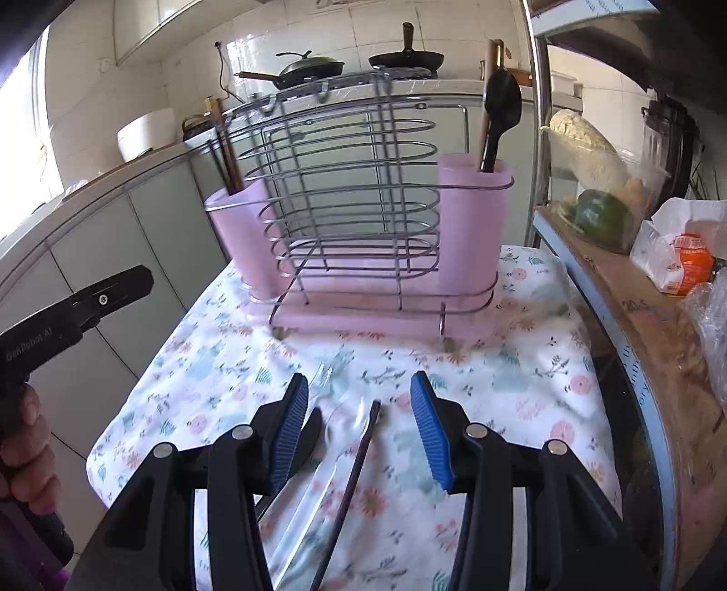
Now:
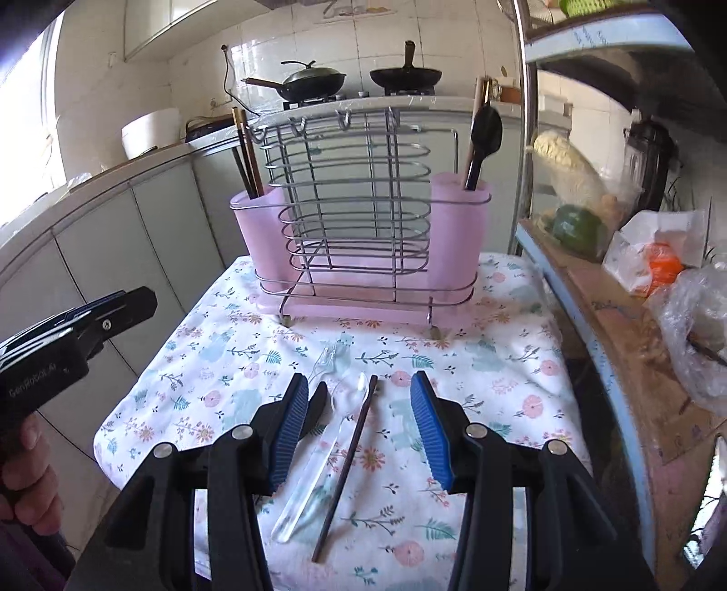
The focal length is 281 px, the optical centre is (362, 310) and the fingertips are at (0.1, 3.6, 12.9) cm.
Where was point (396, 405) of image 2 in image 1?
[402, 436]
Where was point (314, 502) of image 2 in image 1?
[306, 550]
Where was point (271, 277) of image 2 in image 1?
[259, 284]
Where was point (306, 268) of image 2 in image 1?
[297, 273]
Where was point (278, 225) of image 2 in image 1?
[260, 225]
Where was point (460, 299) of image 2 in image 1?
[479, 304]
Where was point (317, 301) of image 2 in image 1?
[311, 310]
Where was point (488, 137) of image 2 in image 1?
[504, 108]
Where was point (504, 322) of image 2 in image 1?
[528, 329]
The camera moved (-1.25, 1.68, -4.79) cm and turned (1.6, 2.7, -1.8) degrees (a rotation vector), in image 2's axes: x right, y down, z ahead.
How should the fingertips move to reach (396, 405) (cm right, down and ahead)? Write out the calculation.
Match in image 1: (402, 436)
Lens distortion: too large to triangulate
Depth by eye ~ 24.7 cm
Right of the camera ~ 3.1 cm
Down from the camera ~ 8.8 cm
Offset = (right, down, depth) - fingertips = (3.1, 8.8, 24.7) - (0.1, 3.6, 12.9) = (3.0, 5.2, 11.8) cm
Would the fingertips close on that exact spot? no
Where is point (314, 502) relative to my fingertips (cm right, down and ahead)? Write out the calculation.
Match in image 1: (306, 550)
Lens distortion: too large to triangulate
Depth by eye ~ 17.5 cm
Right of the camera ~ -3.7 cm
Down from the camera ~ 14.6 cm
Offset = (right, down, depth) - fingertips = (-3.7, 14.6, 17.5) - (0.1, 3.6, 12.9) = (-3.8, 11.0, 4.6) cm
Would the fingertips close on that exact spot? no
